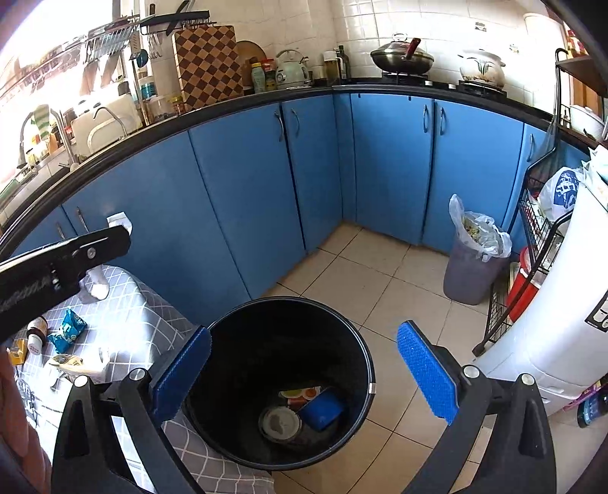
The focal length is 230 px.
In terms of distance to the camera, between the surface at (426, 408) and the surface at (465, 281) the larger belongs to the surface at (465, 281).
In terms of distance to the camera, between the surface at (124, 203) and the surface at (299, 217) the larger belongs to the surface at (299, 217).
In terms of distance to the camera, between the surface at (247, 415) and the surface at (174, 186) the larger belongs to the surface at (174, 186).
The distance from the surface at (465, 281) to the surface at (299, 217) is 74.7 cm.
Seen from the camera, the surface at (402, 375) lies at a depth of 67.1 cm.
